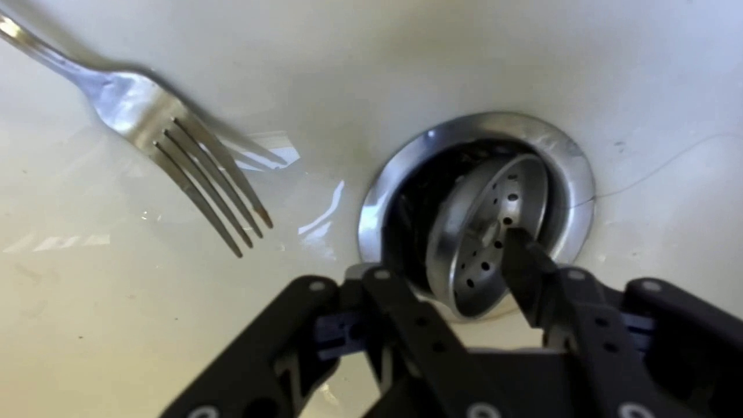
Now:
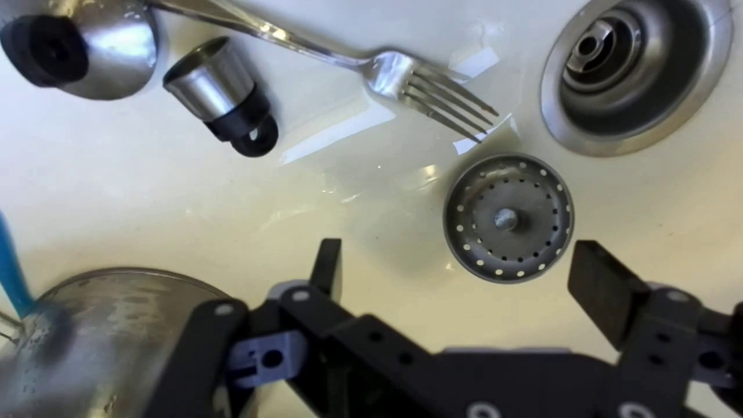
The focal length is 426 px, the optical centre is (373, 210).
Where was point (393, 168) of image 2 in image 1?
[126, 246]
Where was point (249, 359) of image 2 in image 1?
on the gripper
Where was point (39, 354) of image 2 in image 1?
out of view
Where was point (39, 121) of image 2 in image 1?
out of view
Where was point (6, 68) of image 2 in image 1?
out of view
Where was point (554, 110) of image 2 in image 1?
[374, 241]
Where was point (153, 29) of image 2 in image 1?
out of view
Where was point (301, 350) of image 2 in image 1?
on the gripper
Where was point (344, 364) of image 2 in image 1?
on the gripper
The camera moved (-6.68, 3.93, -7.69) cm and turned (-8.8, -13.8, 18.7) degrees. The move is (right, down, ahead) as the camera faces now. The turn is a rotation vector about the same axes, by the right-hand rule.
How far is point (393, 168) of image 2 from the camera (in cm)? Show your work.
In image 1: (126, 246)
Lens distortion: small
Corrected for the turn = (126, 246) rotated by (8.8, 13.8, -18.7) degrees = (260, 235)
Shift in x = 260 - 393 = -133 px
Pixels from centre = 260 - 373 = -113 px
Depth = (focal length · move right - pixels from centre · move ahead) / shift = (426 · (-6.68) - (-113) · (-7.69)) / (-133) = (-2845.68 - 868.97) / (-133) = -3714.65 / (-133) = 27.9 cm
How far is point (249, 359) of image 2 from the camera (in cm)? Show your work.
In image 1: it moves with the camera, so can't triangulate
Estimated depth ≈ 10.8 cm
